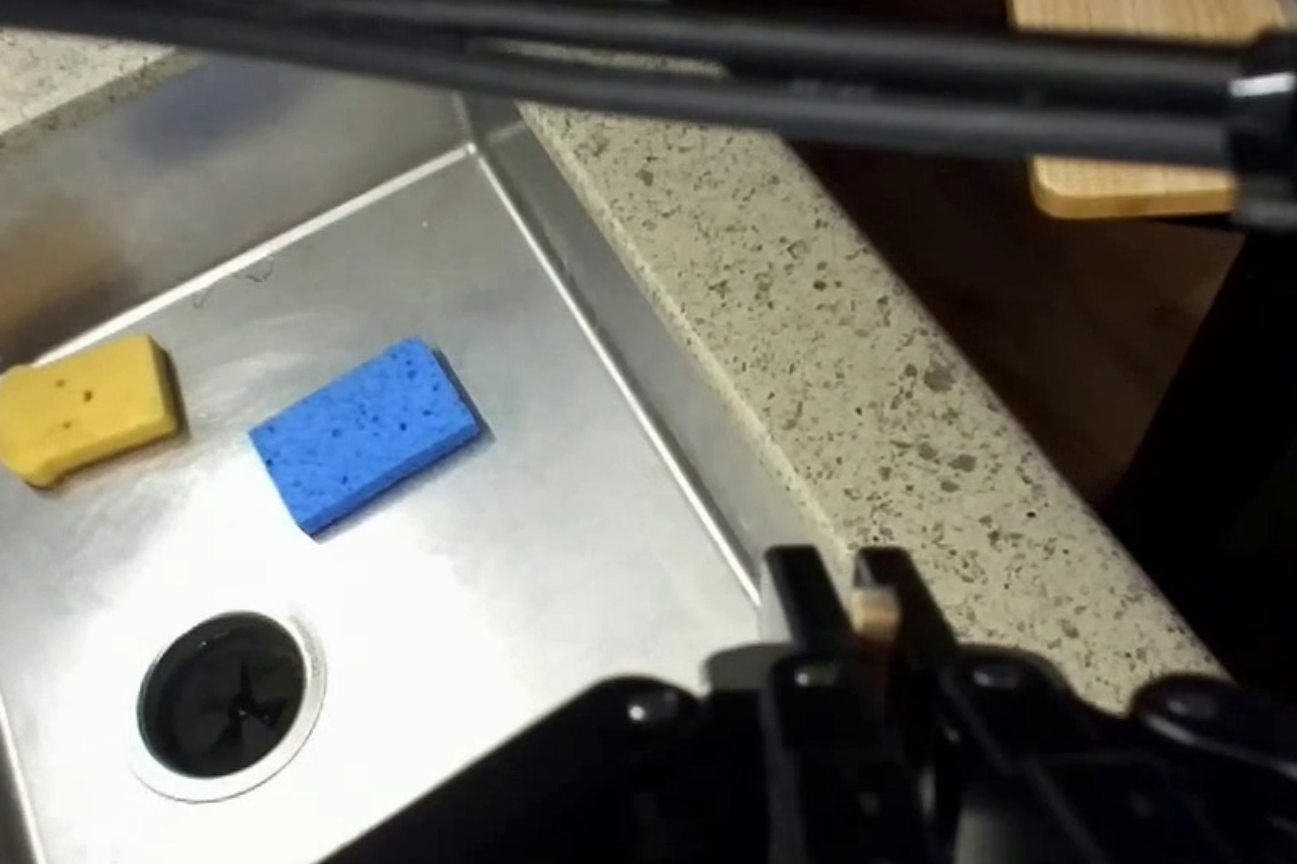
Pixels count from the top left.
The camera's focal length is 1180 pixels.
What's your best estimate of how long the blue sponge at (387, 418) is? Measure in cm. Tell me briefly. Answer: close to 11.0 cm
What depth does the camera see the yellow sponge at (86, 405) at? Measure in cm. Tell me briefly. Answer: 67.6 cm.
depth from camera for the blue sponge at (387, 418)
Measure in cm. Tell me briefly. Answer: About 65.0 cm.
